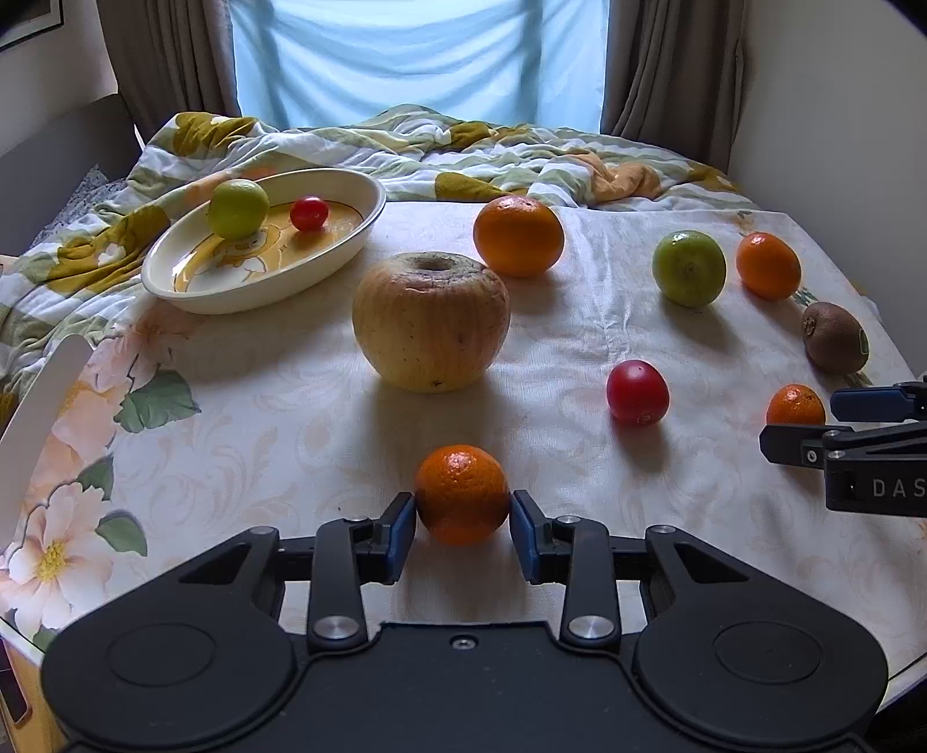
In the camera's frame, what displacement brings the cherry tomato at (x=309, y=213) to where the small mandarin at (x=462, y=494) is? Give left/right, up/down and forward/back.
A) left: 4.6 inches, up: 6.8 inches and back: 6.1 inches
B) right: 4.6 inches, up: 6.8 inches and back: 6.1 inches
C) left: 4.6 inches, down: 6.8 inches and back: 6.1 inches
D) right: 4.6 inches, down: 6.8 inches and back: 6.1 inches
D
From the camera's view, to reach the yellow apple, which way must the green fruit at (x=238, y=209) travel horizontally?
A) right
B) left
A
If the yellow apple were slid to the small mandarin, which way would it move in the image, down or up?
A) up
B) down
B
would the small mandarin travel farther from the camera or closer to it on its way to the green fruit at (x=238, y=209)?
A) closer
B) farther
B
With the camera as the reference point, is the yellow apple closer or farther than the cherry tomato at (x=309, y=213)?
A) farther
B) closer
B
